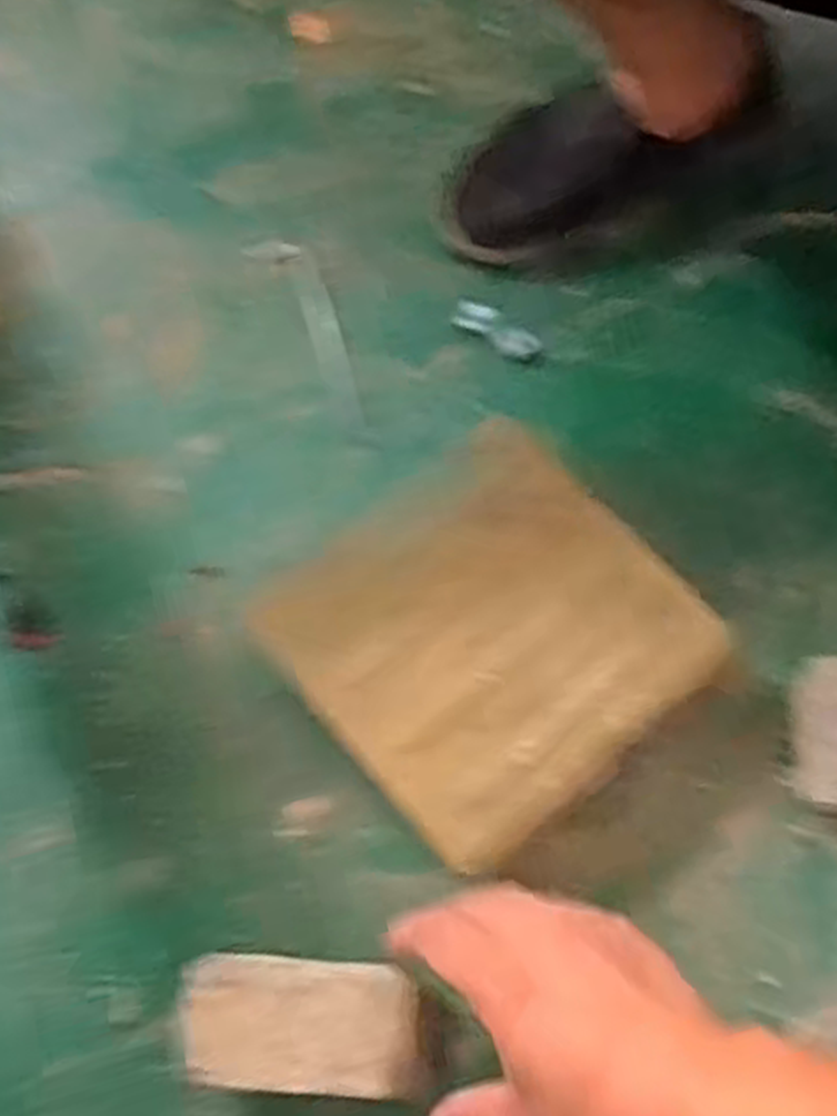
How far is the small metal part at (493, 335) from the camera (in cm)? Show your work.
Edges: (456, 306), (542, 358)
Physical size ≈ 6.8 cm
Size in pixels = √((542 − 456)² + (358 − 306)²) = 100 px
Focal length ≈ 1080 px
Distance from the camera = focal length × physical size / size in pixels = 1080 × 6.8 / 100 = 73.4 cm
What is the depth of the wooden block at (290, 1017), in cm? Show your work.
Edges: (177, 1017), (429, 1036)
Physical size ≈ 10.9 cm
Size in pixels = √((429 − 177)² + (1036 − 1017)²) = 253 px
Distance from the camera = focal length × physical size / size in pixels = 1080 × 10.9 / 253 = 46.5 cm
